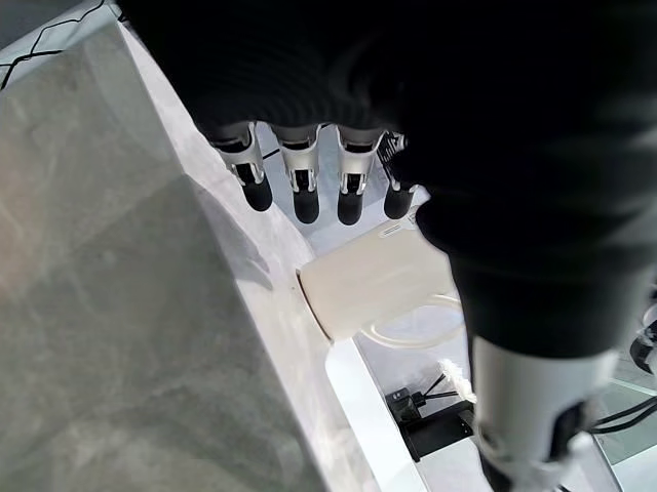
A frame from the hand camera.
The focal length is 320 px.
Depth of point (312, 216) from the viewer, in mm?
approximately 172mm
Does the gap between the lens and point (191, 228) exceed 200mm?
nope
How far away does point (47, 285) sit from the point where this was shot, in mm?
approximately 137mm
